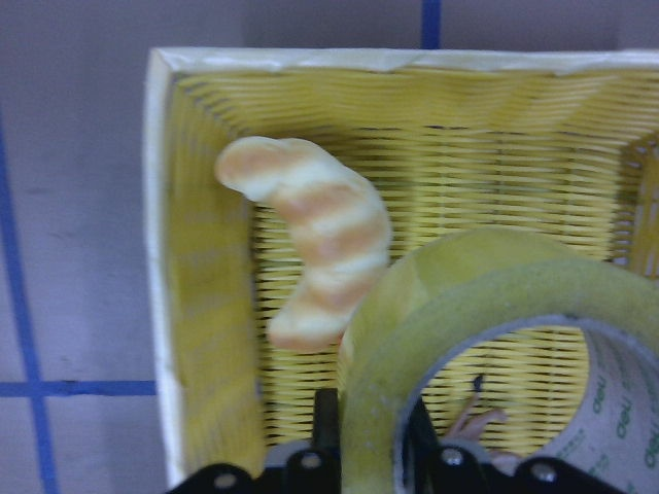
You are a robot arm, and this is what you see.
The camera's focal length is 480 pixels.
Q: How far into the scene is the spot at (x=540, y=179), counting from the camera?
A. 40.6cm B. 25.9cm
A: B.
Q: How far does the camera sit from the spot at (x=284, y=279)?
A. 10.4cm B. 26.8cm C. 16.7cm
A: B.
Q: Let me check the distance from the spot at (x=136, y=154) to the spot at (x=540, y=179).
A. 21.9cm B. 41.0cm
A: A.
Q: need distance the spot at (x=362, y=176) to the spot at (x=486, y=69)
A. 8.6cm B. 2.5cm C. 16.0cm D. 4.6cm
A: A.
Q: distance camera the spot at (x=442, y=461)
A. 11.1cm B. 2.3cm C. 5.1cm D. 24.2cm
A: A.
